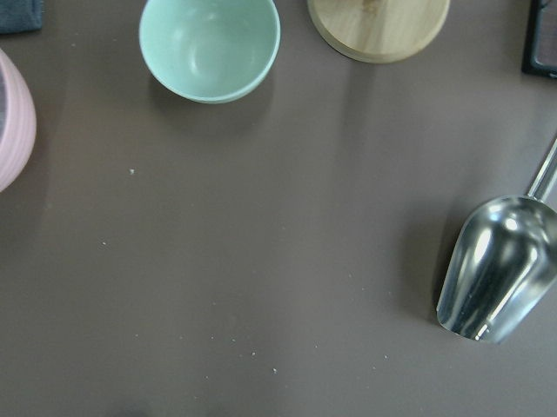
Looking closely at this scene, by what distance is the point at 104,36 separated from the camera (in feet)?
1.462

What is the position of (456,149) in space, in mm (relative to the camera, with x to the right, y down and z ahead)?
(186, -60, 423)

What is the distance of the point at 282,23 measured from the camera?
0.440m

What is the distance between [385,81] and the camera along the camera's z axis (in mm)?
432

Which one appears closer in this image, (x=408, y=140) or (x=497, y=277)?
(x=497, y=277)

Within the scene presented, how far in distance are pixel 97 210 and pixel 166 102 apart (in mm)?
139

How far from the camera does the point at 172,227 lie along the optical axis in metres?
0.428

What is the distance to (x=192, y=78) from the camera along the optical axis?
1.381 ft

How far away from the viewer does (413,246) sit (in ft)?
1.367

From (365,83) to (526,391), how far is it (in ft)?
1.170

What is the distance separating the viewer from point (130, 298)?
42.4 cm

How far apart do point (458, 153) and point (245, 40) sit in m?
0.253

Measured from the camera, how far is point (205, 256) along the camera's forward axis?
0.424 metres

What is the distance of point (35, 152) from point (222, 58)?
22.9 centimetres

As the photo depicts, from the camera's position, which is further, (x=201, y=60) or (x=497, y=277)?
(x=201, y=60)

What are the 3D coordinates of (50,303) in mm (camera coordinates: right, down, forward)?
(-242, 102, 426)

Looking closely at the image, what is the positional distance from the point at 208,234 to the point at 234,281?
56mm

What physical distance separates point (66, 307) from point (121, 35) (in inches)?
11.88

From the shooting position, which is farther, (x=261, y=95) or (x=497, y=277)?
(x=261, y=95)

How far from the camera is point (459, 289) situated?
0.392 metres

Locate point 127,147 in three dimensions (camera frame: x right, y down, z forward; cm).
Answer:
(-16.4, -6.5, 43.6)
